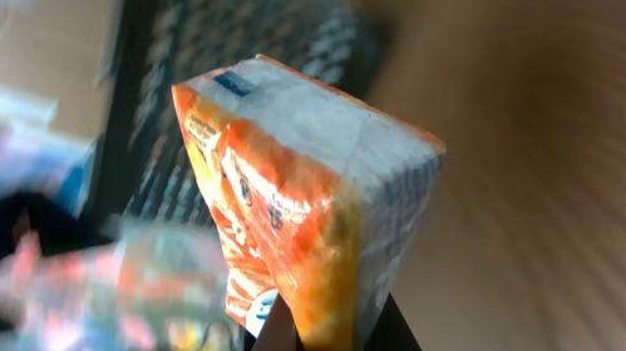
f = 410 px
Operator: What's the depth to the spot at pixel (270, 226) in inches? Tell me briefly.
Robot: About 2.6 inches from the camera.
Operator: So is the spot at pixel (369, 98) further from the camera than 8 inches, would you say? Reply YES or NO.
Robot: YES
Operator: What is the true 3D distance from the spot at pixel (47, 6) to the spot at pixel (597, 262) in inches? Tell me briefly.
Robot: It's about 39.2 inches.
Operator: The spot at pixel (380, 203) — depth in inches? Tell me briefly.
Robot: I'd say 2.2 inches.
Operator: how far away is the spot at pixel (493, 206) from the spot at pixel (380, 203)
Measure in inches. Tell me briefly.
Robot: Somewhere around 8.3 inches.
